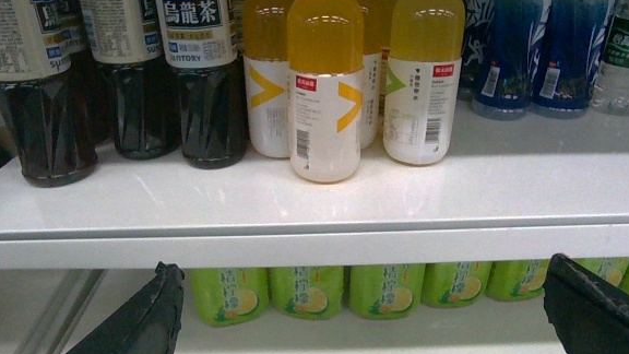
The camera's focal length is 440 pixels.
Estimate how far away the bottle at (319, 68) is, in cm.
35.9
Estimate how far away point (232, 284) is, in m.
0.51
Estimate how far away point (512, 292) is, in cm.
56.9
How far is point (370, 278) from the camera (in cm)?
50.7
